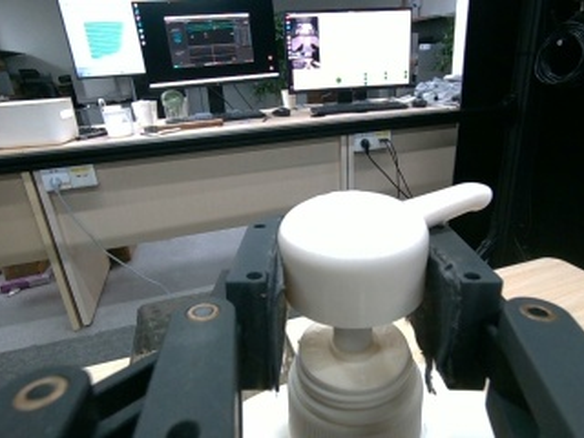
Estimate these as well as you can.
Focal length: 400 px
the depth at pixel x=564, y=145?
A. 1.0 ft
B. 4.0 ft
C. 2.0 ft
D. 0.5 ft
B
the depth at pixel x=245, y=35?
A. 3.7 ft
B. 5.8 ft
B
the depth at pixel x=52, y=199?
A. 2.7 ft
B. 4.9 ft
B
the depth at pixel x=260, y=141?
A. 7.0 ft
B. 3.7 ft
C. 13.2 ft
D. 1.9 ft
B
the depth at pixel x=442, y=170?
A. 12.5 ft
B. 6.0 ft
B
